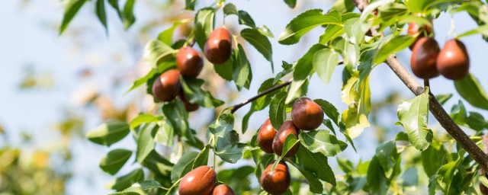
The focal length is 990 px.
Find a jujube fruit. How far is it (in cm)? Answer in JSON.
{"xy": [453, 60], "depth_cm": 64.2}
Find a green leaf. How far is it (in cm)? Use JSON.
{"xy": [415, 120], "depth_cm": 75.0}
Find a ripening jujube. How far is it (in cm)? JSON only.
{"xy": [425, 58], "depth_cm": 65.7}
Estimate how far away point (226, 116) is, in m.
0.813
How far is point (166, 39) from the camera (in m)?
1.030
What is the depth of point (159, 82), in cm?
95.1
